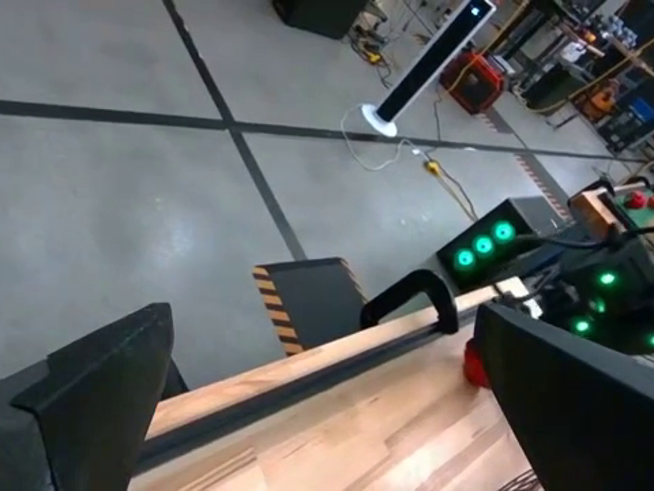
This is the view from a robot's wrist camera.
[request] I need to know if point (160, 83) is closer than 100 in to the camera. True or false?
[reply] True.
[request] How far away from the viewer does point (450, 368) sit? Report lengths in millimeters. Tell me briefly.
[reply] The distance between the lens and point (450, 368) is 592 mm.
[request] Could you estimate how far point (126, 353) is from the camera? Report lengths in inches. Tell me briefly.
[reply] In this image, the depth of point (126, 353) is roughly 3.1 in.
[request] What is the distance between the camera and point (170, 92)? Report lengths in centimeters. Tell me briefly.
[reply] Seen from the camera, point (170, 92) lies at a depth of 196.0 cm.
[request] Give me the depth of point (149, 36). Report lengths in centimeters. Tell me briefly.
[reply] From the lens, point (149, 36) is about 211.5 cm away.
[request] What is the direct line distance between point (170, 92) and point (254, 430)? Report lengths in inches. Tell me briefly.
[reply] Measured in 3D, the distance from point (170, 92) to point (254, 430) is 75.2 in.
